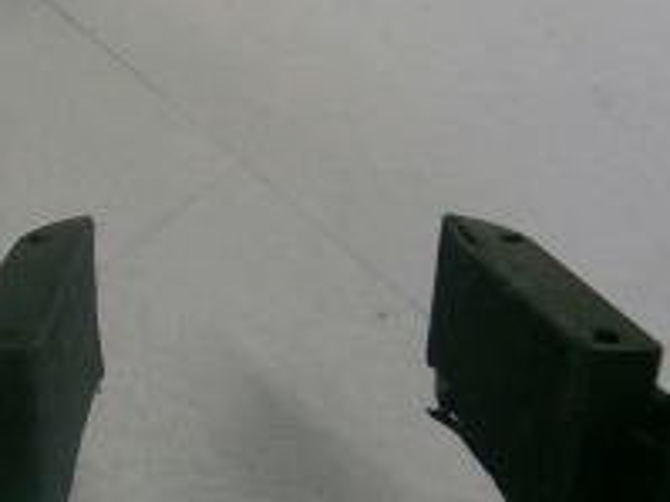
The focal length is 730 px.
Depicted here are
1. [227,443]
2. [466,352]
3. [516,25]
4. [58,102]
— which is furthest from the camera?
[516,25]

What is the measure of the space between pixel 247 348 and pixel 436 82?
0.300 ft

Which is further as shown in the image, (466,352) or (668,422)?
(466,352)

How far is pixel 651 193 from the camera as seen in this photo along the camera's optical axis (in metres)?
0.189

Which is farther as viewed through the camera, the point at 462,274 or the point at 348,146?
the point at 348,146

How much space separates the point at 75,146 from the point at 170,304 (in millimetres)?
48

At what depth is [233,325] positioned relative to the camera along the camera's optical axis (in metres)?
0.149

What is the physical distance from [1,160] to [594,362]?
0.135 metres

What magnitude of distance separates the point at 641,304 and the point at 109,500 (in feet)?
0.388

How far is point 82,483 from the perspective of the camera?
4.99 inches

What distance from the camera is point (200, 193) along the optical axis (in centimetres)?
16.4

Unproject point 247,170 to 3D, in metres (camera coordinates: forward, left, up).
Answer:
(0.170, 0.021, 0.019)

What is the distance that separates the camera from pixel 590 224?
0.180 meters

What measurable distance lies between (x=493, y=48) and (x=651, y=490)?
0.154 m

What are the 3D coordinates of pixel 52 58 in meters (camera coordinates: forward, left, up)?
(0.178, 0.072, 0.050)

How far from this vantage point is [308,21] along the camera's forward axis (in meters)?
0.201

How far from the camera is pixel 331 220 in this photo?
0.167 m

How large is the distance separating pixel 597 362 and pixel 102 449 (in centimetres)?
9.1

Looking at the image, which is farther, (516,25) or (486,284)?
(516,25)

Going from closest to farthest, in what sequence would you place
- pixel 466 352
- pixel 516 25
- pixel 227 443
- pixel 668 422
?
pixel 668 422 → pixel 466 352 → pixel 227 443 → pixel 516 25

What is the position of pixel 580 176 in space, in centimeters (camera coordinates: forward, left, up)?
(18.8, -5.7, 1.8)

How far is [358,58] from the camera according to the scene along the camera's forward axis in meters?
0.197

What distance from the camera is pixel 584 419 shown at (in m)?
0.074
